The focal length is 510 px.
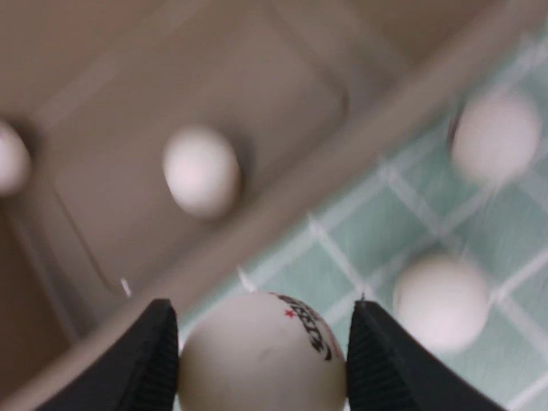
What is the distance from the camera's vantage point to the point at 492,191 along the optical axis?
0.264m

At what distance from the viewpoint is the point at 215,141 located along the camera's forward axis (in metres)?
0.267

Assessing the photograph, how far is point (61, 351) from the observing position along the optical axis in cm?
27.6

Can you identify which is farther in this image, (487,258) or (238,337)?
(487,258)

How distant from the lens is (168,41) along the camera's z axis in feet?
1.087

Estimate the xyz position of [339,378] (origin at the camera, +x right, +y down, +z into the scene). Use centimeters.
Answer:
(1.4, 3.8, 11.4)

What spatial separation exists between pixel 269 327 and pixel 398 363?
34mm

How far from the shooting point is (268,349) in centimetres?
11.1

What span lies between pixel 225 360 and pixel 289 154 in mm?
190

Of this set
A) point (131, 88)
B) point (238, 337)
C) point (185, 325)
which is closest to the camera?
point (238, 337)

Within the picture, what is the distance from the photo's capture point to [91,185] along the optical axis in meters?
0.313

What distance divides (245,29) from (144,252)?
0.493ft

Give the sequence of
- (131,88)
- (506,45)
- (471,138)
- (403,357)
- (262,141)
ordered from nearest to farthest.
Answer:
(403,357)
(506,45)
(471,138)
(262,141)
(131,88)

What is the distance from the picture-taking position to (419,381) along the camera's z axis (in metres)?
0.084

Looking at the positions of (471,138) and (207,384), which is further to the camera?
(471,138)

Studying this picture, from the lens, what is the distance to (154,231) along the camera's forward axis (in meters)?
0.294

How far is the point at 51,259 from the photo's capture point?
0.303 meters

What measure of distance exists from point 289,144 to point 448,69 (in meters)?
0.118

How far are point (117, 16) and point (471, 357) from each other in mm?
283

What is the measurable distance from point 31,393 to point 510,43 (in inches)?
8.43

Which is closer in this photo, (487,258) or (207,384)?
(207,384)

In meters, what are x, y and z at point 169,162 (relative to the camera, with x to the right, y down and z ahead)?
(-0.054, -0.022, 0.266)

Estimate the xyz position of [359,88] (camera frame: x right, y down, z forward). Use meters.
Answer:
(0.048, -0.065, 0.292)
